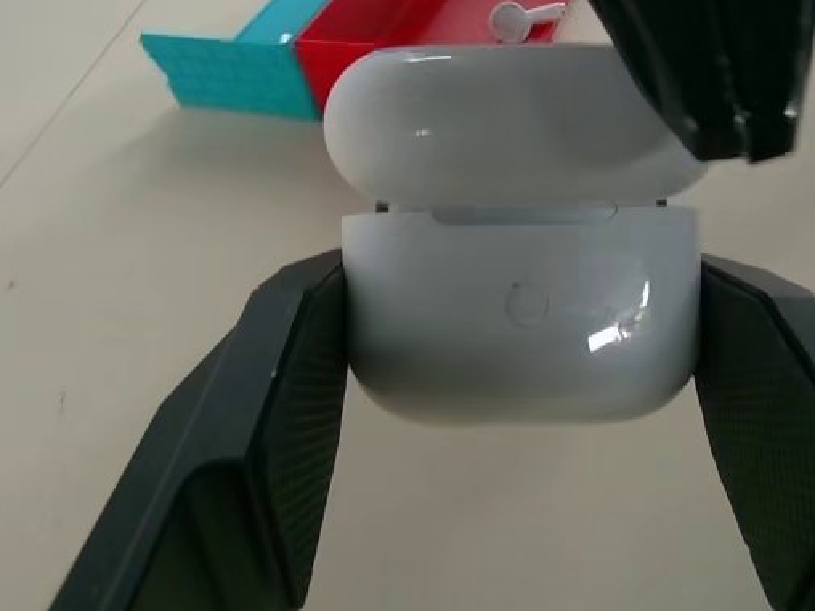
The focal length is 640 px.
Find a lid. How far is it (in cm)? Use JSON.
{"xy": [493, 117], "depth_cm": 8.1}
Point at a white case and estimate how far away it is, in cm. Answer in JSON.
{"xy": [515, 311], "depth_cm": 8.4}
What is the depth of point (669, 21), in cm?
6.1
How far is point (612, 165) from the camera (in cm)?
8.0
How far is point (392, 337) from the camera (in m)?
0.086
